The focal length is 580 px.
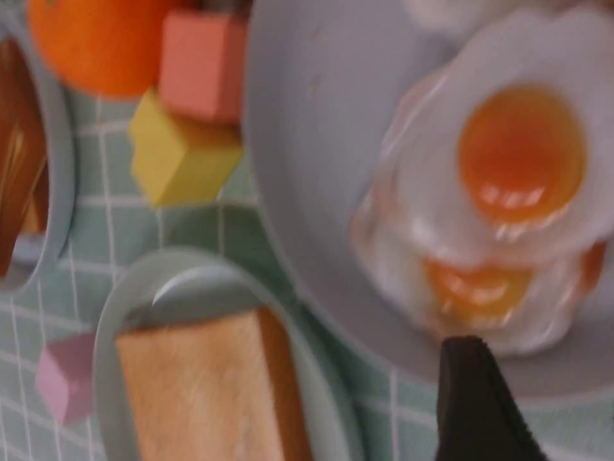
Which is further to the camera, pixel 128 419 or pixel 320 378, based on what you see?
pixel 128 419

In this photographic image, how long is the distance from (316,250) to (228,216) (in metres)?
0.065

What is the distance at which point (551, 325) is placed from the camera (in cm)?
17.7

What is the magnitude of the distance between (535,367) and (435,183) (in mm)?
66

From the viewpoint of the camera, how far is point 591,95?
0.157m

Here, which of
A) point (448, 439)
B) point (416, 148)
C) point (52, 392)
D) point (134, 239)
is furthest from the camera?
point (52, 392)

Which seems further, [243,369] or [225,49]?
[243,369]

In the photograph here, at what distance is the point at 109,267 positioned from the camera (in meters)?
0.362

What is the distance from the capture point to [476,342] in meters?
0.105

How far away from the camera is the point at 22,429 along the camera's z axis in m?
0.487

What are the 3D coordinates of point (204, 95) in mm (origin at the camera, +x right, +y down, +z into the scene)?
(-40, -53, 231)

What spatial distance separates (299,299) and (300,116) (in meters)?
0.077

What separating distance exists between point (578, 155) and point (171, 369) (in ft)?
0.714

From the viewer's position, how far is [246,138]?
0.778 ft

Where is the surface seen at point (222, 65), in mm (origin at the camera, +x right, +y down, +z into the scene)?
(-33, -64, 229)

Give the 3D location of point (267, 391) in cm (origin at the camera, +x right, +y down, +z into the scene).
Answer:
(-1.7, 6.9, 24.6)

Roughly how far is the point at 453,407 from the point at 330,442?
0.577ft

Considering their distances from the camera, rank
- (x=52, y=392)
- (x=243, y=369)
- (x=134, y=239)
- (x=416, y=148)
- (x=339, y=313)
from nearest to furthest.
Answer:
(x=416, y=148), (x=339, y=313), (x=243, y=369), (x=134, y=239), (x=52, y=392)

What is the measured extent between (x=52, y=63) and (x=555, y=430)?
25.2 centimetres

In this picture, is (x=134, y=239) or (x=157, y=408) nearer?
(x=157, y=408)

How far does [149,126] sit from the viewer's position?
0.831 ft

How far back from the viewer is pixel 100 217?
1.184 ft

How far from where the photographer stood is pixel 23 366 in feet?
1.534
